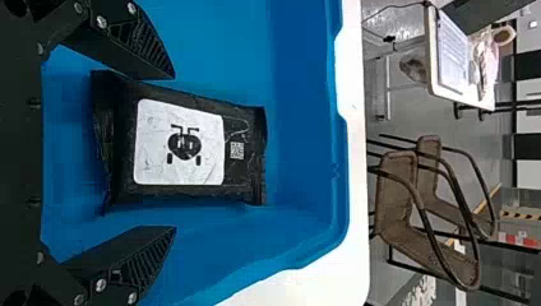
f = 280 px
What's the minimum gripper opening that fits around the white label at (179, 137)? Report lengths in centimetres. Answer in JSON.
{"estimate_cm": 6.8}
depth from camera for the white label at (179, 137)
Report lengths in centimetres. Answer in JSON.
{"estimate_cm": 20.0}
